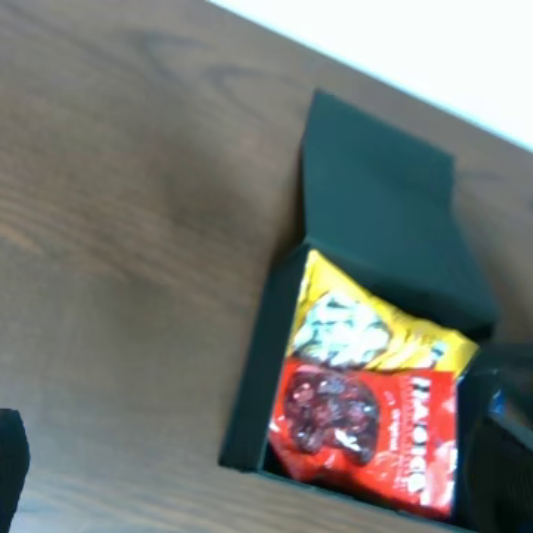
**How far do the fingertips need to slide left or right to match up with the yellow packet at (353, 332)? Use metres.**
0.091 metres to the right

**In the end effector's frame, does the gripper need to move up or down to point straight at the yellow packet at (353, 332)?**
down

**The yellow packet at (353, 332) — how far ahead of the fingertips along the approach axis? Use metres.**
0.265 metres

